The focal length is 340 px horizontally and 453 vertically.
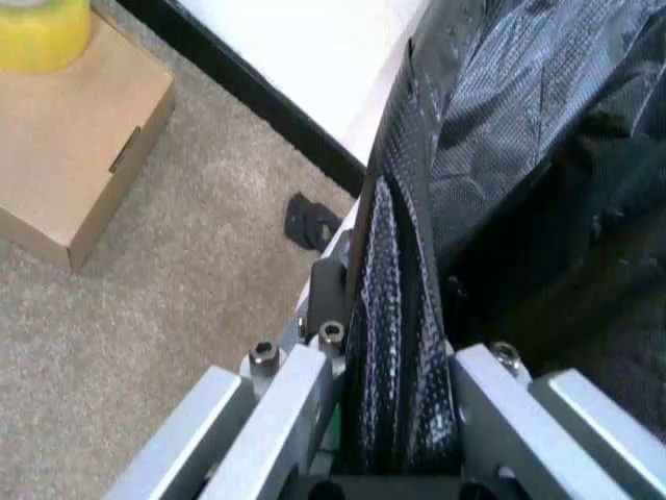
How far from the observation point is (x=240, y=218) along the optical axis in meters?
0.442

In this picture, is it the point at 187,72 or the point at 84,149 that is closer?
the point at 84,149

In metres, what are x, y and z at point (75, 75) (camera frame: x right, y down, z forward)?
(-0.248, -0.128, 0.322)

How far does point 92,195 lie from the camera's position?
0.304m

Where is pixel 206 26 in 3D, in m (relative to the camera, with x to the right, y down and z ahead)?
(-0.162, -0.219, 0.432)

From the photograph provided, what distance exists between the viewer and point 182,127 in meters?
0.430

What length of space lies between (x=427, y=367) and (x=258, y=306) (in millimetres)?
359

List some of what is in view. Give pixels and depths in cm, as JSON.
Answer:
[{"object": "garbage bag", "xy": [401, 301], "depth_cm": 8.7}]

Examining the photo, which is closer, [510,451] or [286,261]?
[510,451]

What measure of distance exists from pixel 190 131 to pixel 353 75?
0.217 m

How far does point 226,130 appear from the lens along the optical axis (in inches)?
18.22

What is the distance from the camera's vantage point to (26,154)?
280 millimetres

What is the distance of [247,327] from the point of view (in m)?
0.405

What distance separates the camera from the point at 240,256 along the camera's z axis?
42.7 cm

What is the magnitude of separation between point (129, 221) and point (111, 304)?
7.2cm

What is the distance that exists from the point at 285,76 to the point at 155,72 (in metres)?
0.159

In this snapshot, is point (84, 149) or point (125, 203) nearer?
point (84, 149)

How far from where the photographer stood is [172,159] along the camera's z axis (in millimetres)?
412
